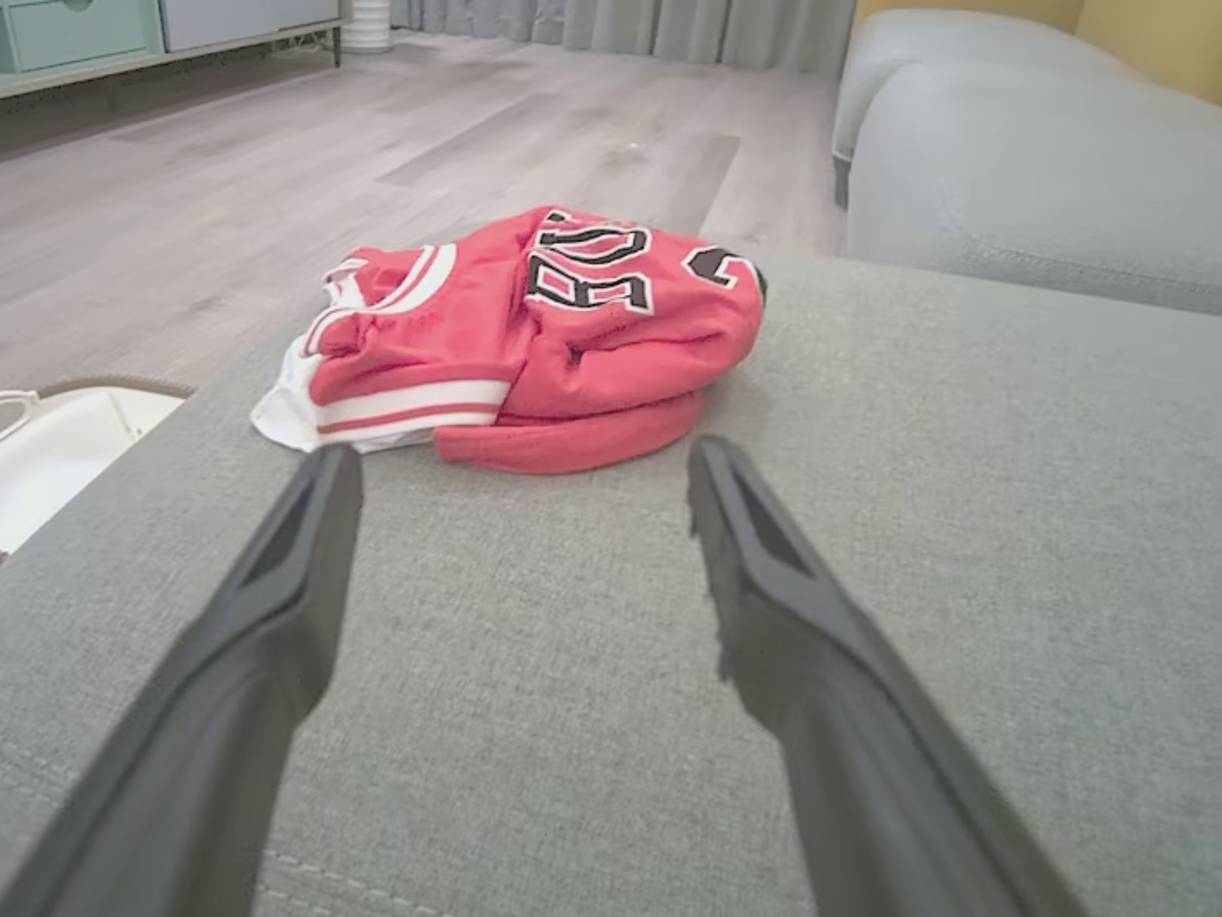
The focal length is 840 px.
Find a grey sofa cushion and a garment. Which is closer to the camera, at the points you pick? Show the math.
Grey sofa cushion: pixel (1091, 185), depth ≈ 77.4 cm
Garment: pixel (530, 341), depth ≈ 32.7 cm
Depths: 32.7 < 77.4
Closer to the camera: garment
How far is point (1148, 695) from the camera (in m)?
0.238
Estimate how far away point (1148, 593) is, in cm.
26.8
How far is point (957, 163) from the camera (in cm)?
89.1
